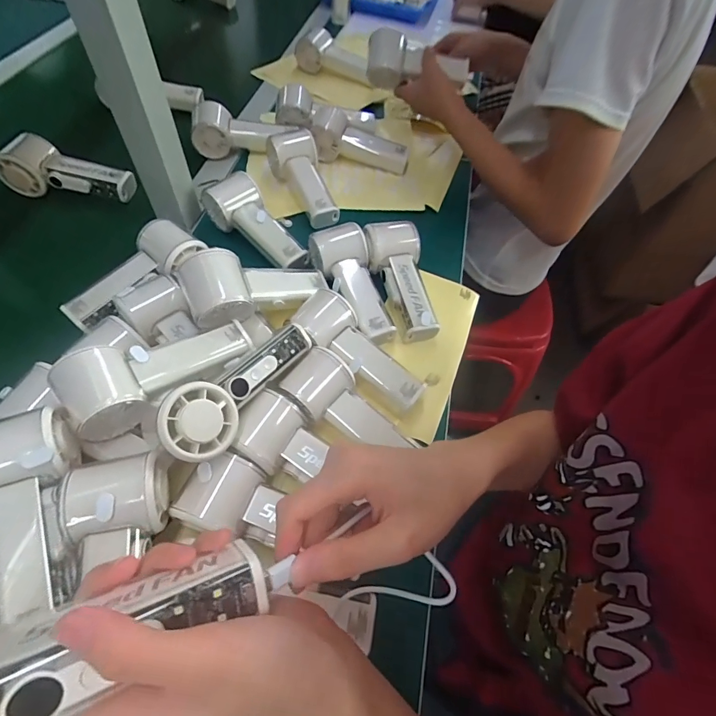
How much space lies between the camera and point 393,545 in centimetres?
20.3

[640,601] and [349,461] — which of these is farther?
[640,601]

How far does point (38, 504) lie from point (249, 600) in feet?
0.615

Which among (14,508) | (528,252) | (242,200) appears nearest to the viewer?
(14,508)

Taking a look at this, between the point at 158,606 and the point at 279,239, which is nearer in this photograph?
the point at 158,606

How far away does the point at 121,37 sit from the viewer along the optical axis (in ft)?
1.148

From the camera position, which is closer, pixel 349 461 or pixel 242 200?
pixel 349 461

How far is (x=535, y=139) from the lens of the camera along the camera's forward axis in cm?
56.5

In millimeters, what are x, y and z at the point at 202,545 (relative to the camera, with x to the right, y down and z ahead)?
(-77, 93, 202)

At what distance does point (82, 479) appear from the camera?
0.930ft

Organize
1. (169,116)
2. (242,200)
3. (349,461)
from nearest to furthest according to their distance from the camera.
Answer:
(349,461) → (169,116) → (242,200)

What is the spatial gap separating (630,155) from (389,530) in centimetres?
57.6

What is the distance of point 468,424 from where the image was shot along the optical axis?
3.517 feet

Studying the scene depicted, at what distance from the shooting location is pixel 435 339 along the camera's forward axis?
18.42 inches

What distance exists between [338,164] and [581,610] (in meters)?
0.601

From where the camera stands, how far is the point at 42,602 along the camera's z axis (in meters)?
0.253

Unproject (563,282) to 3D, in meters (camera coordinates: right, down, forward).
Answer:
(0.551, -0.204, 1.100)

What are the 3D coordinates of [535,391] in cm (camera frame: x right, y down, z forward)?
(55.2, 10.3, 127.4)

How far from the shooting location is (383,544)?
0.664 feet

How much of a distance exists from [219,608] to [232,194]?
0.464 m

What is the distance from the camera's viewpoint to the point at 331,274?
1.540 feet

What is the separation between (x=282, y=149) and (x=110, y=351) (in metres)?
0.373

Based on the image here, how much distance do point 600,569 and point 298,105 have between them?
2.221ft
